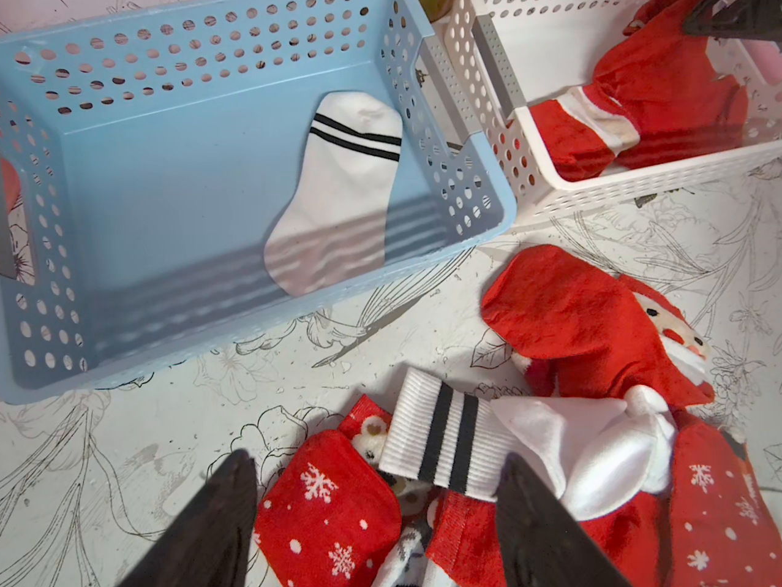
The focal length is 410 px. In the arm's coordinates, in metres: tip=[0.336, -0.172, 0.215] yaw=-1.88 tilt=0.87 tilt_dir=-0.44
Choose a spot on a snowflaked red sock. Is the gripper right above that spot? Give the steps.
Snowflaked red sock: pixel (325, 519)
Going straight down, the gripper lands at: (335, 442)
Error right in the picture ≈ -0.004 m
Error up in the picture ≈ -0.039 m
Picture right, in the arm's axes = (cos(yaw), sin(yaw)) = (cos(-1.88), sin(-1.88)) = (-0.304, -0.953)
Picture up, in the arm's axes = (-sin(yaw), cos(yaw)) = (0.953, -0.304)
Move = error right · picture right + error up · picture up = -0.004 · (-0.304, -0.953) + (-0.039) · (0.953, -0.304) = (-0.036, 0.016) m
Goal = tip + move = (0.336, -0.172) + (-0.036, 0.016) = (0.300, -0.156) m
Distance to move = √((-0.036)² + 0.016²) = 0.039 m
Lined up (within 0.02 m)? 0.039 ≥ 0.02, so no
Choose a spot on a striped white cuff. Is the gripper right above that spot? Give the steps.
Striped white cuff: pixel (439, 441)
Going straight down, the gripper lands at: (335, 442)
Error right in the picture ≈ 0.064 m
Error up in the picture ≈ 0.000 m
Picture right, in the arm's axes = (cos(yaw), sin(yaw)) = (cos(-1.88), sin(-1.88)) = (-0.304, -0.953)
Picture up, in the arm's axes = (-sin(yaw), cos(yaw)) = (0.953, -0.304)
Move = error right · picture right + error up · picture up = 0.064 · (-0.304, -0.953) + 0.000 · (0.953, -0.304) = (-0.019, -0.061) m
Goal = tip + move = (0.336, -0.172) + (-0.019, -0.061) = (0.317, -0.233) m
Distance to move = √((-0.019)² + (-0.061)²) = 0.064 m
Lined up (within 0.02 m)? 0.064 ≥ 0.02, so no
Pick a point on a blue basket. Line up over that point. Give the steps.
Blue basket: pixel (167, 15)
Going straight down, the gripper lands at: (335, 442)
Error right in the picture ≈ -0.124 m
Error up in the picture ≈ 0.249 m
Picture right, in the arm's axes = (cos(yaw), sin(yaw)) = (cos(-1.88), sin(-1.88)) = (-0.304, -0.953)
Picture up, in the arm's axes = (-sin(yaw), cos(yaw)) = (0.953, -0.304)
Move = error right · picture right + error up · picture up = -0.124 · (-0.304, -0.953) + 0.249 · (0.953, -0.304) = (0.275, 0.042) m
Goal = tip + move = (0.336, -0.172) + (0.275, 0.042) = (0.611, -0.130) m
Distance to move = √(0.275² + 0.042²) = 0.278 m
Lined up already (within 0.02 m)? 0.278 ≥ 0.02, so no
